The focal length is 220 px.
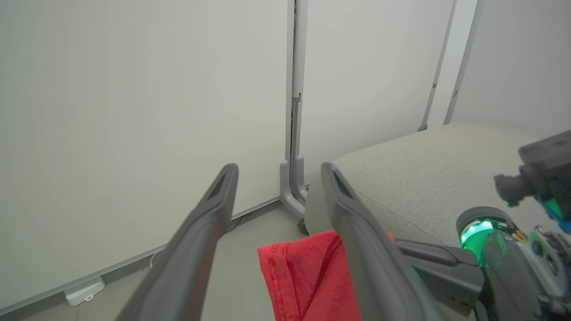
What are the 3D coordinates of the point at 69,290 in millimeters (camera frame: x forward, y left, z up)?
(580, 620, -391)

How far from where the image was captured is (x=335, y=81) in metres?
0.877

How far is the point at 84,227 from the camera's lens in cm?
54.3

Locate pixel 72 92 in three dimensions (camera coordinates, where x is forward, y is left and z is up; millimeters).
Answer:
(443, 457, 132)

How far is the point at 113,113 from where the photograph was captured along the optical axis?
501 millimetres

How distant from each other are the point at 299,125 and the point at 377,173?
38.8 cm

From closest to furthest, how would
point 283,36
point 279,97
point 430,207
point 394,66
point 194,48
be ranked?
point 430,207, point 194,48, point 283,36, point 279,97, point 394,66

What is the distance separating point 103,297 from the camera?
23.78 inches

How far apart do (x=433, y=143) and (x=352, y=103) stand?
15.22 inches

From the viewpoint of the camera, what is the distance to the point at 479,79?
1123 millimetres

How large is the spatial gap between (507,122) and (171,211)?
61.93 inches

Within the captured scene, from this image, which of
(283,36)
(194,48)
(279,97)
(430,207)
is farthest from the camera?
(279,97)

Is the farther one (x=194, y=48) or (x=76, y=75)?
(x=194, y=48)

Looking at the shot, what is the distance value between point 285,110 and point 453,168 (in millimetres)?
532

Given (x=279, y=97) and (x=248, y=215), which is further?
(x=248, y=215)

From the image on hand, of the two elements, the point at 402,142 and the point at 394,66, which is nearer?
the point at 402,142

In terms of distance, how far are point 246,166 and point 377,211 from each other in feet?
1.531

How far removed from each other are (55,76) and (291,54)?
0.606 meters

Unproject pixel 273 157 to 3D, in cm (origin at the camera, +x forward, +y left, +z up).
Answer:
(84.3, 4.7, -1.4)

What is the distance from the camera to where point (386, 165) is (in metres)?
0.583

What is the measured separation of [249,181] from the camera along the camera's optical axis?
2.666 ft

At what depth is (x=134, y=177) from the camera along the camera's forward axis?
57.5cm

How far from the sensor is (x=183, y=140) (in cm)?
61.9
